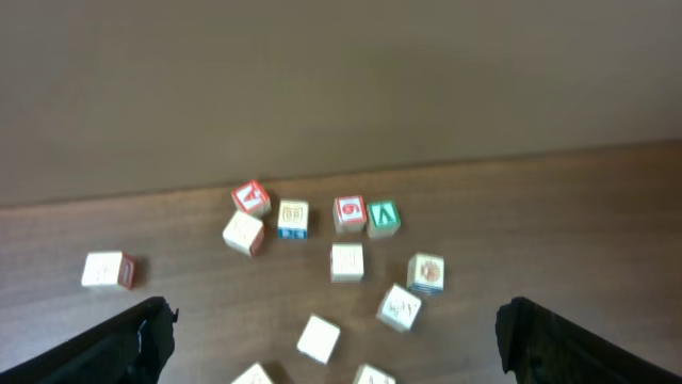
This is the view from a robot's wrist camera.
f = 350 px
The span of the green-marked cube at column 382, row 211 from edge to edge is 3.2 cm.
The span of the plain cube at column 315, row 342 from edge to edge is 2.9 cm.
